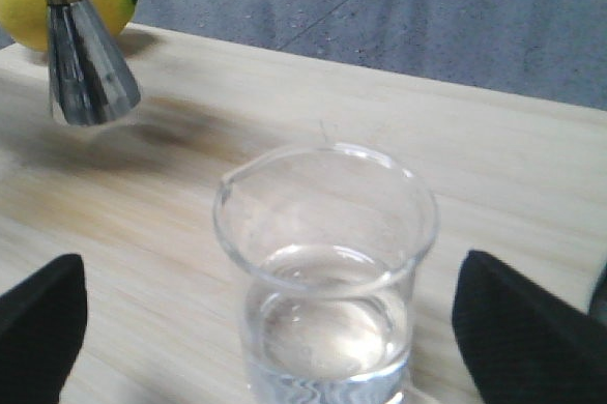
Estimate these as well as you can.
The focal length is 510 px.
the lemon at (x=21, y=10) lateral position vs fingertips (inches): left by 6
Hand cam up/down from the gripper's centerline for the lemon at (x=21, y=10): up
end effector to the lemon at (x=21, y=10) axial (inches): 9
